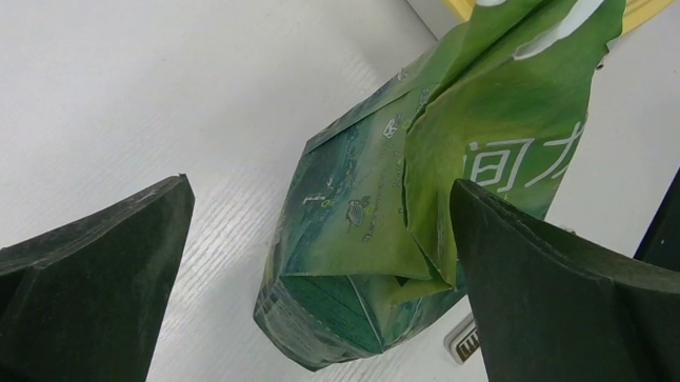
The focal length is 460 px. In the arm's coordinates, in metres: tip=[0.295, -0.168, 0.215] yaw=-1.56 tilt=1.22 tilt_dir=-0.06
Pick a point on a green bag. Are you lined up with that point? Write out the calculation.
Green bag: at (526, 42)
Going straight down, the gripper lands at: (281, 243)
Gap right in the image ≈ 0.055 m
Gap up in the image ≈ 0.037 m
Image right, in the arm's axes = (cos(yaw), sin(yaw)) = (cos(-1.56), sin(-1.56)) = (0.011, -1.000)
Image up, in the arm's axes = (-sin(yaw), cos(yaw)) = (1.000, 0.011)
Move = gap right × image right + gap up × image up = 0.055 × (0.011, -1.000) + 0.037 × (1.000, 0.011) = (0.038, -0.055) m
Goal = tip + move = (0.295, -0.168) + (0.038, -0.055) = (0.333, -0.223) m
Distance to move = √(0.038² + (-0.055)²) = 0.067 m
Lined up (within 0.02 m)? 0.067 ≥ 0.02, so no
